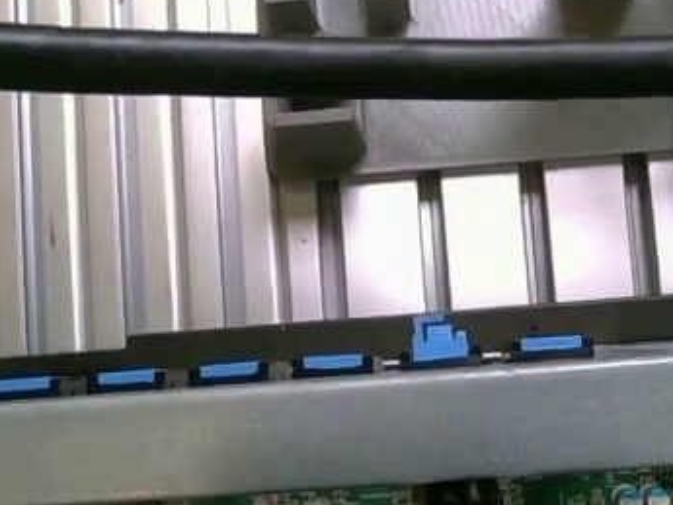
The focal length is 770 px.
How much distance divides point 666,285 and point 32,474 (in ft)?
0.763

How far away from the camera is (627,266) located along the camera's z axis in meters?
0.283

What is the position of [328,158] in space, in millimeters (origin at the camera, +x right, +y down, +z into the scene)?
(-2, -35, 295)

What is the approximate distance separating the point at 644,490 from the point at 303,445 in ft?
0.589

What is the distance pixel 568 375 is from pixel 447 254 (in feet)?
0.582

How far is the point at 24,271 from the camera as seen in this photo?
1.022 feet

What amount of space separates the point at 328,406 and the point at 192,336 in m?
0.176

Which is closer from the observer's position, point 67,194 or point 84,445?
point 84,445

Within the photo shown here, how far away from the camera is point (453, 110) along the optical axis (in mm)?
293

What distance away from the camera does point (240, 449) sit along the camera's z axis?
0.399 feet

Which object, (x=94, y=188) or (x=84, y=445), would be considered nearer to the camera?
(x=84, y=445)

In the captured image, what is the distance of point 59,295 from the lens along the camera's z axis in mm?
309

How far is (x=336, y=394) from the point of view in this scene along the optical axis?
0.121 meters

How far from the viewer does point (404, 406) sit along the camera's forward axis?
0.119m

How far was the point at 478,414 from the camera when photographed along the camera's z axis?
0.117 meters

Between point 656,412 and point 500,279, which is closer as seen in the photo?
point 656,412

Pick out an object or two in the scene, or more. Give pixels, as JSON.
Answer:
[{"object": "black cable", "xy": [402, 63]}]

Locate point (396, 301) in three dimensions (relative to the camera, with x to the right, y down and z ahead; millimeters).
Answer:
(23, 19, 292)
